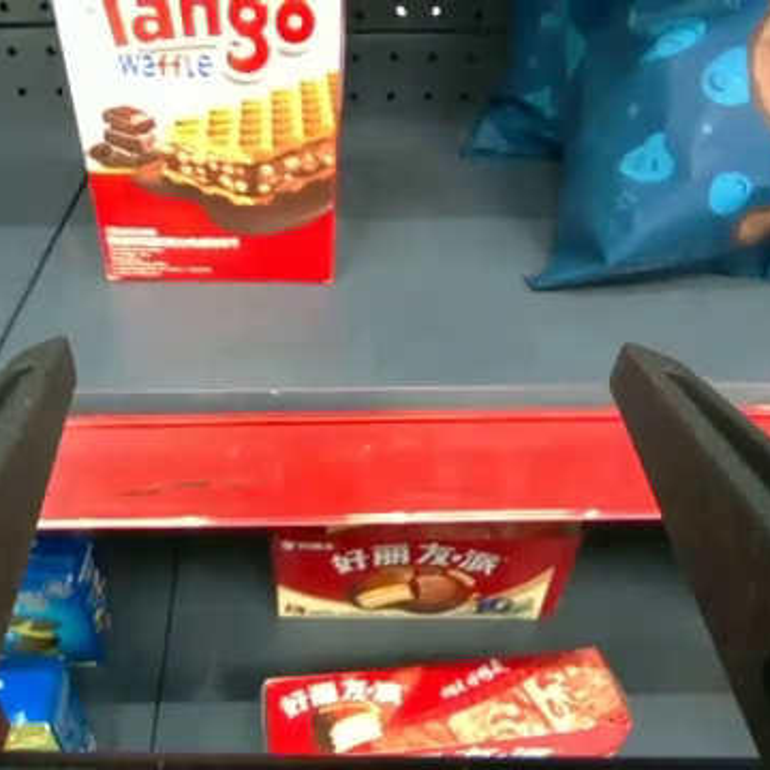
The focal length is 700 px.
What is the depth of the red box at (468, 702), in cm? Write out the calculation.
Physical size: about 25.2 cm
Edges: (264, 702), (625, 702)
Size in pixels = 625 - 264 = 361 px
Depth = focal length * physical size / size in pixels = 700 * 25.2 / 361 = 48.9 cm
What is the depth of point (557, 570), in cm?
62.1
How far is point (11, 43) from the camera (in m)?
0.439
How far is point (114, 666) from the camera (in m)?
0.608
